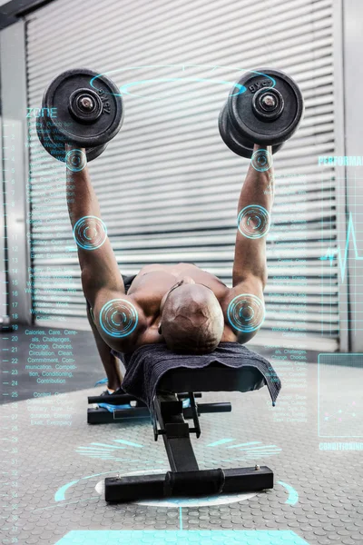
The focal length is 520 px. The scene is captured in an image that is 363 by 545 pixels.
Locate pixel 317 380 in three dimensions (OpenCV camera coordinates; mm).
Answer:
(589, 467, 2266)

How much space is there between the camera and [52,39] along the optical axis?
1.30 metres

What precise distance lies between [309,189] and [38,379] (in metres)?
1.27

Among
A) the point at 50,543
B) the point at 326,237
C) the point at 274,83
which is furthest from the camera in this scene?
the point at 326,237

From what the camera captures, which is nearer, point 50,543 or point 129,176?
point 50,543

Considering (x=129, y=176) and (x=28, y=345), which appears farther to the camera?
(x=129, y=176)

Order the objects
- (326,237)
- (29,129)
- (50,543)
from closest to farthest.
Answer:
(50,543) < (29,129) < (326,237)

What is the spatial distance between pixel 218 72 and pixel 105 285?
77cm

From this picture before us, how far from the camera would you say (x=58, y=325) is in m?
1.18

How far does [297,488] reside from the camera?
1.23 metres

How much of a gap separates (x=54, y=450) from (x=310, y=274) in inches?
41.5

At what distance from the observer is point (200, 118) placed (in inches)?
62.9

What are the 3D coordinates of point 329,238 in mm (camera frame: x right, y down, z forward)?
(473, -108, 1664)

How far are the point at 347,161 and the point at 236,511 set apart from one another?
1.11 metres

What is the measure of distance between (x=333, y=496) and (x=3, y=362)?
0.78 m

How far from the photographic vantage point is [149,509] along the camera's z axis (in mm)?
1137

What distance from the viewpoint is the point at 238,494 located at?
3.97 feet

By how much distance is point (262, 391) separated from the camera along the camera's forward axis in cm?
228

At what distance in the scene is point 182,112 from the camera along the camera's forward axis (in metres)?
1.51

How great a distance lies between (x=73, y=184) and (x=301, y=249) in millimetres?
895

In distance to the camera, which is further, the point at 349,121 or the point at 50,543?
the point at 349,121

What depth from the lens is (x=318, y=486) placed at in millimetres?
1228

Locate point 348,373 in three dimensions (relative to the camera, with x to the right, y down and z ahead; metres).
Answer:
(0.62, 0.38, 1.94)
